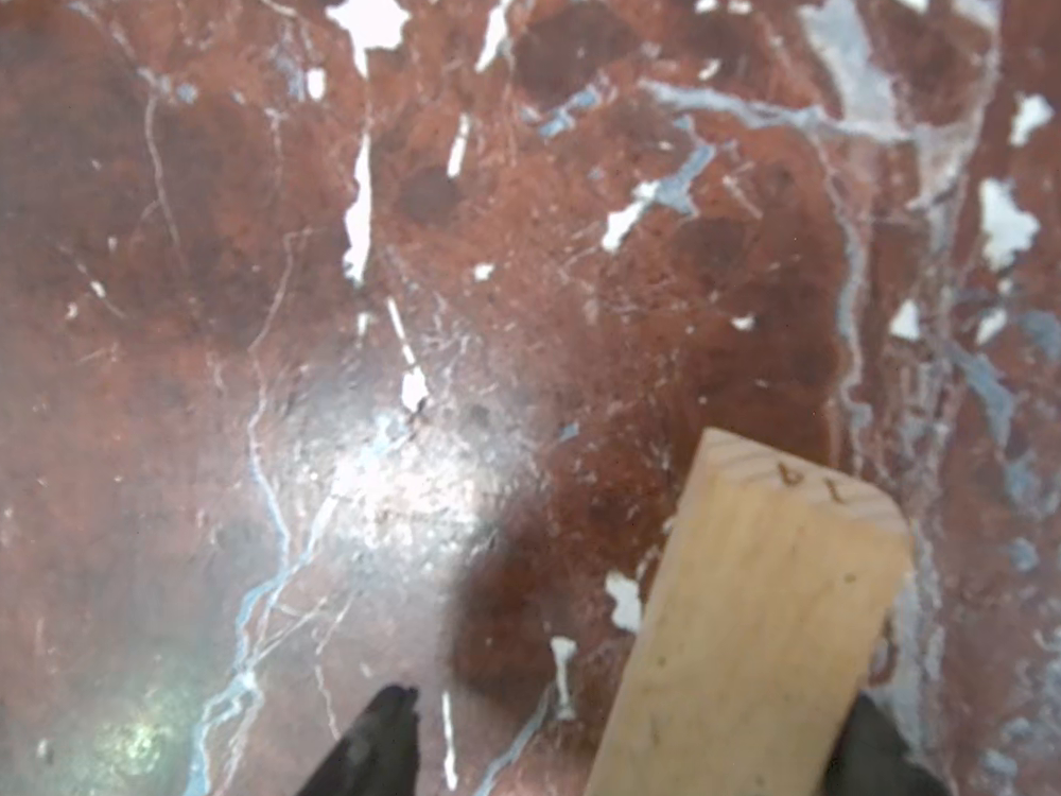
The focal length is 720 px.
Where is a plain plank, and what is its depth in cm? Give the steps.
Position in the image: (789, 548)
Opposite edges: (621, 682), (830, 751)
Span in pixels = √((830 − 621)² + (751 − 682)²) = 220 px
Real span ≈ 2.6 cm
Distance from the camera = focal length × real span ÷ span in pixels = 720 × 2.6 ÷ 220 = 8.5 cm
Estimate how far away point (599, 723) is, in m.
0.105
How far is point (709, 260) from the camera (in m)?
0.092
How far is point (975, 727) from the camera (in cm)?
9.8
